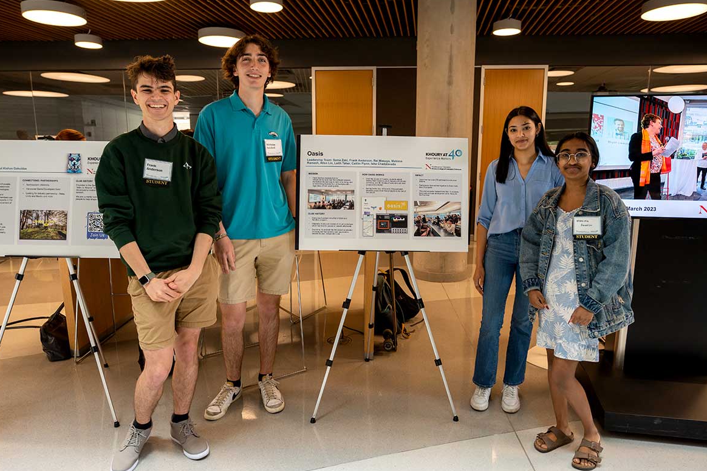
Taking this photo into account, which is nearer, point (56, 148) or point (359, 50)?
point (56, 148)

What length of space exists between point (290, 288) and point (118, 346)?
5.09 feet

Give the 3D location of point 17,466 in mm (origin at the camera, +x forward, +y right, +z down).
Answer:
(2131, -1544, 1062)

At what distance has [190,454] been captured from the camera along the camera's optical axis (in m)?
2.16

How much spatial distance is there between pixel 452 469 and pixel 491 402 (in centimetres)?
67

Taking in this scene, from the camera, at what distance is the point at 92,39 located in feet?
23.9

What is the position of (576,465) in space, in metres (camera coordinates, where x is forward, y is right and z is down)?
(2.08, 1.01, 1.04)

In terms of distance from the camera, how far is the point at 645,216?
8.38 ft

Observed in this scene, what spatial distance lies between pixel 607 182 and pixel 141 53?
8176mm

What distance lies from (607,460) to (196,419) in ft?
6.79

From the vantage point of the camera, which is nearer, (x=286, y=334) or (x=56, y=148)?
(x=56, y=148)

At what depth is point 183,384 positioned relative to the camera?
220 cm

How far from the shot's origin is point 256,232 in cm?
245

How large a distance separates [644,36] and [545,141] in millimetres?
6718

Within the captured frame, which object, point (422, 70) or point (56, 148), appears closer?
point (56, 148)

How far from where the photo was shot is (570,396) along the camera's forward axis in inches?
83.0

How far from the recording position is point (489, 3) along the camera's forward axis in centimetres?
598

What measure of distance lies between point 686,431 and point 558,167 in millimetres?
1426

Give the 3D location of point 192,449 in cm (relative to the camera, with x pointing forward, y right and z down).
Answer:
(217, -76, 100)

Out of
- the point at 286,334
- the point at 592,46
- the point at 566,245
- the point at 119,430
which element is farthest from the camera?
the point at 592,46

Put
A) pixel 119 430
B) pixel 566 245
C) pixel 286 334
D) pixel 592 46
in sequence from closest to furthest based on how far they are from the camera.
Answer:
pixel 566 245
pixel 119 430
pixel 286 334
pixel 592 46

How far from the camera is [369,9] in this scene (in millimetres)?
6264

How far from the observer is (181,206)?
2.01 meters
